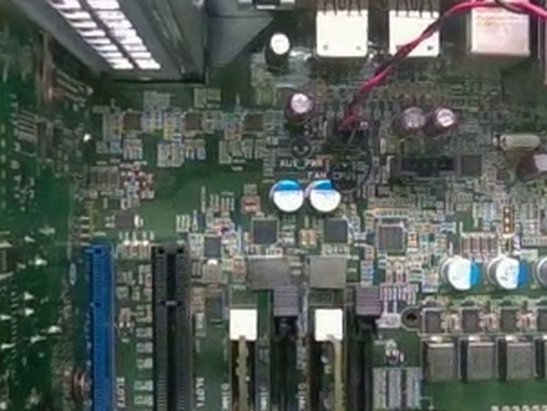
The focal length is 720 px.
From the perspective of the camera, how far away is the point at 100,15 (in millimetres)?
131

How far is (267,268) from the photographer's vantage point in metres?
0.187

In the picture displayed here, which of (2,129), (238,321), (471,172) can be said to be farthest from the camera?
(471,172)

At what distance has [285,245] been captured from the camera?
0.625 ft

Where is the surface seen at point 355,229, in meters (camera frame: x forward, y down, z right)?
(0.191, 0.006, 0.022)

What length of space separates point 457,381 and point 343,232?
5.0 cm

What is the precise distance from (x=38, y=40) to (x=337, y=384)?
4.34 inches

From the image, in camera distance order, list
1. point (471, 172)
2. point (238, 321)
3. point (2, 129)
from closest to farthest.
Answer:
1. point (2, 129)
2. point (238, 321)
3. point (471, 172)

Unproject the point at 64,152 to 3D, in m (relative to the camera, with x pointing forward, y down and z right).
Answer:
(0.157, -0.011, -0.045)

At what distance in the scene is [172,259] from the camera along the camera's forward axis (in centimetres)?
18.2

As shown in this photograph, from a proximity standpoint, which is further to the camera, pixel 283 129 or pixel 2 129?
pixel 283 129

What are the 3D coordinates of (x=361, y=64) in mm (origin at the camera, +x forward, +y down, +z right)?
(185, -36, 23)

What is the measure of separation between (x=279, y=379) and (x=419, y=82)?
87 millimetres

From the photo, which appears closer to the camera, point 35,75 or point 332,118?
point 35,75

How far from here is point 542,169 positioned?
180 mm

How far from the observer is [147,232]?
0.190m

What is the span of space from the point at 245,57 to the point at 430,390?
0.334 feet

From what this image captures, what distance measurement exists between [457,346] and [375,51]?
0.264ft

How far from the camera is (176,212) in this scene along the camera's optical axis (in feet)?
0.624

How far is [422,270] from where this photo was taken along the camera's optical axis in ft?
0.626

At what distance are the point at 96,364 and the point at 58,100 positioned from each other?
0.069 m

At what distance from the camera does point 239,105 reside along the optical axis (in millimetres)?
191

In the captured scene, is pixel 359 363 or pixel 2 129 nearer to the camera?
pixel 2 129
